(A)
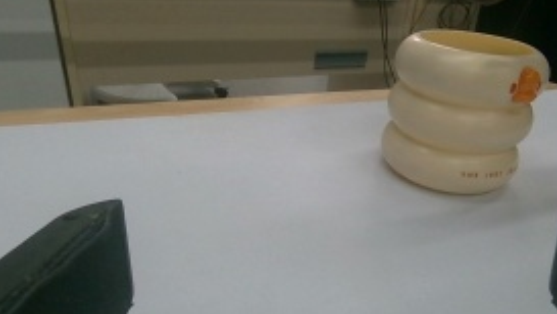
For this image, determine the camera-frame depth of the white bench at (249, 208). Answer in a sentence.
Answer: The white bench at (249, 208) appears at a camera distance of 11.2 inches.
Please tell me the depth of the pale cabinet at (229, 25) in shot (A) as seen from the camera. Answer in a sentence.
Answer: The pale cabinet at (229, 25) in shot (A) sits 56.9 inches from the camera.
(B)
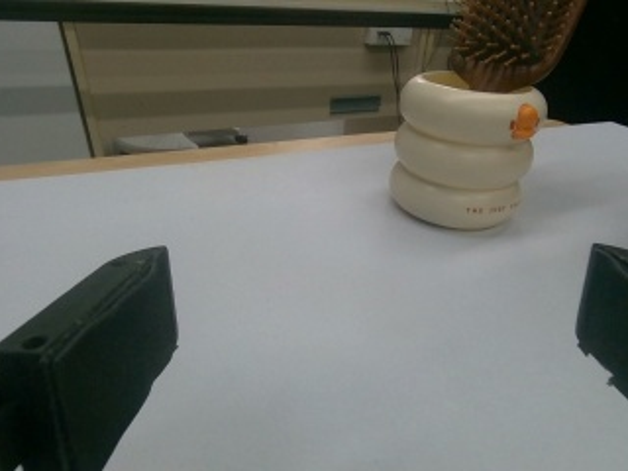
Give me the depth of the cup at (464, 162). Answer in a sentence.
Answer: The cup at (464, 162) has a depth from the camera of 11.2 inches.
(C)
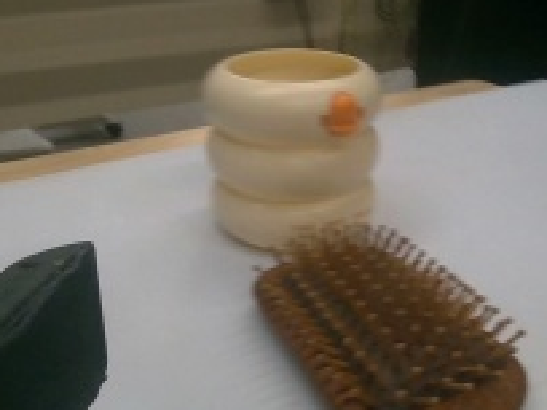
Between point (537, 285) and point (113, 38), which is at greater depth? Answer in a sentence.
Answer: Measured from the camera, the farther of point (537, 285) and point (113, 38) is point (113, 38).
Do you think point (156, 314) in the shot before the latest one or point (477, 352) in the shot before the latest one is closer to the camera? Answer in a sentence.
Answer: Point (156, 314) in the shot before the latest one and point (477, 352) in the shot before the latest one differ in depth, and the closer of them is point (156, 314) in the shot before the latest one.
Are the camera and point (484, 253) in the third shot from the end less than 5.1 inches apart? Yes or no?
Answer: No
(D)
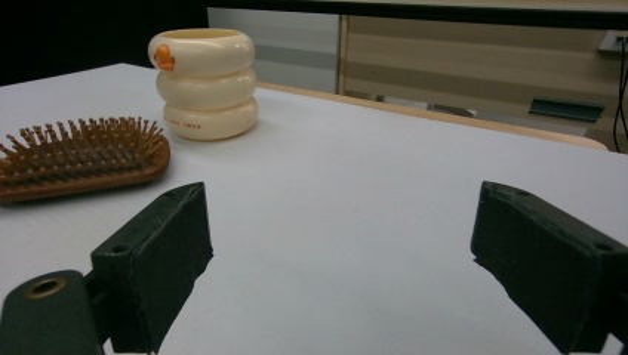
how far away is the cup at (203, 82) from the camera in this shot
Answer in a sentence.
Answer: Measured from the camera, the cup at (203, 82) is 11.9 inches away.
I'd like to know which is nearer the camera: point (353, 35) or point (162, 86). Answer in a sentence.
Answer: Of point (353, 35) and point (162, 86), the camera is closer to point (162, 86).
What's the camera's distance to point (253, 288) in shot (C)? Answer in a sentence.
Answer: In camera coordinates, point (253, 288) in shot (C) has a depth of 11.3 inches.
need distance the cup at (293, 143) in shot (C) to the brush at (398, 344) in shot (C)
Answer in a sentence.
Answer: The cup at (293, 143) in shot (C) and the brush at (398, 344) in shot (C) are 4.9 inches apart.
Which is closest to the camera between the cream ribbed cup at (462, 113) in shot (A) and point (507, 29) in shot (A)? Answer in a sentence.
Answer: Looking at the cream ribbed cup at (462, 113) in shot (A) and point (507, 29) in shot (A), what sits nearer the lens is the cream ribbed cup at (462, 113) in shot (A).
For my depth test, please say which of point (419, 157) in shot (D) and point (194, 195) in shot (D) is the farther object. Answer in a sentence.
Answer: As for point (419, 157) in shot (D) and point (194, 195) in shot (D), the farther away is point (419, 157) in shot (D).
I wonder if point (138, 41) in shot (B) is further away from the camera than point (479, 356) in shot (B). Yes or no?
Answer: Yes
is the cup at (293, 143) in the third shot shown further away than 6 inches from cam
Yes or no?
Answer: Yes
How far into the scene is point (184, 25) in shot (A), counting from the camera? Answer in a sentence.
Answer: Along the camera's viewing axis, point (184, 25) in shot (A) is 54.9 inches out.
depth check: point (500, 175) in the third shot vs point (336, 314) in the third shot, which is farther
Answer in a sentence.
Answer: Of point (500, 175) in the third shot and point (336, 314) in the third shot, the camera is farther from point (500, 175) in the third shot.
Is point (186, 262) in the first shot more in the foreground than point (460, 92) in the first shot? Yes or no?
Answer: Yes
